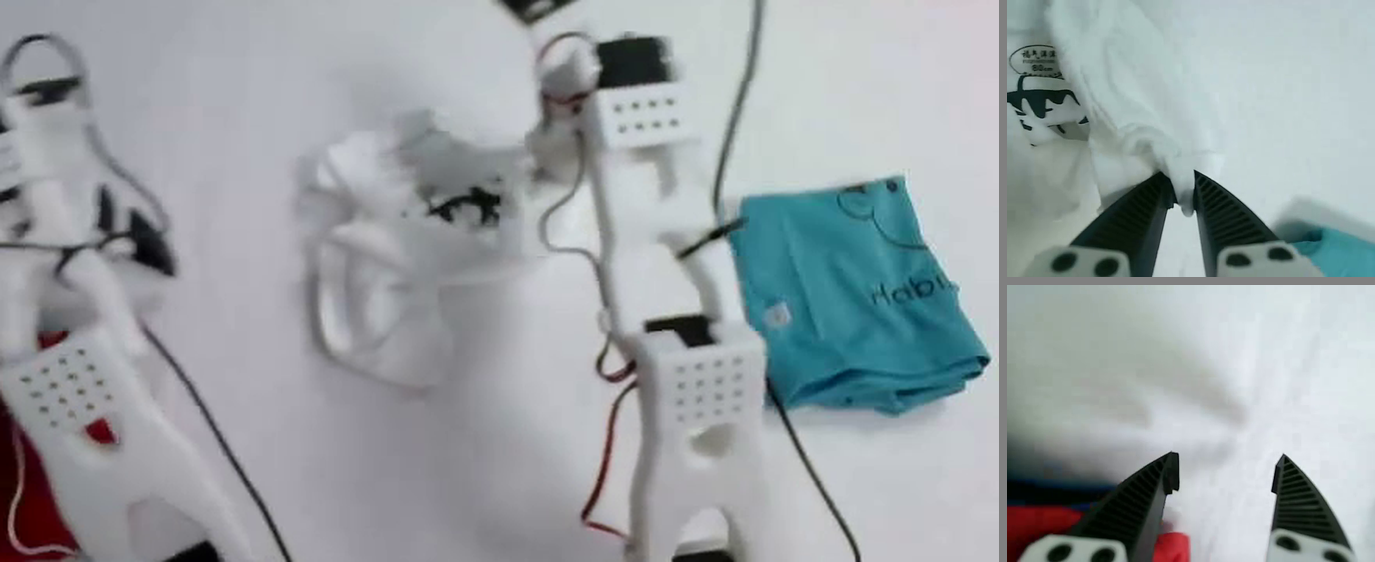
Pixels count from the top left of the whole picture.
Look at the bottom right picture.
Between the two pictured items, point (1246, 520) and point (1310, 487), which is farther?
point (1246, 520)

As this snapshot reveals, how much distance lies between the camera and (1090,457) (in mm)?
139

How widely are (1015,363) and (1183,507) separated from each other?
11.6 cm

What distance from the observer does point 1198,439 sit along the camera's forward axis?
0.448ft

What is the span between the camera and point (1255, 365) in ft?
0.39

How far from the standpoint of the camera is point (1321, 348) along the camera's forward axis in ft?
0.38

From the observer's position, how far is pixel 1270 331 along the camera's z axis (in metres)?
0.11

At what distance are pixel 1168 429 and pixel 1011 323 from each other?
0.08m

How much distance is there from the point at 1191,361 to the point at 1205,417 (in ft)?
0.10

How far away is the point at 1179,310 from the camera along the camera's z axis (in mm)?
107

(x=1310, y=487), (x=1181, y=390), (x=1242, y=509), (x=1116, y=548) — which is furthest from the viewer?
(x=1242, y=509)

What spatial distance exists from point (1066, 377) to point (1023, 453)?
0.05 meters

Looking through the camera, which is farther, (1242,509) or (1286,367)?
(1242,509)

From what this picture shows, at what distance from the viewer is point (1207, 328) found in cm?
11.0

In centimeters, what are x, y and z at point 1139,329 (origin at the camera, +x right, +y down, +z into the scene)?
(-2.2, -4.0, 11.0)

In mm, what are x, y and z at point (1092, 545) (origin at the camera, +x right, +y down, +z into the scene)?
(-27, 33, 72)

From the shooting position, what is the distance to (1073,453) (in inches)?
5.43
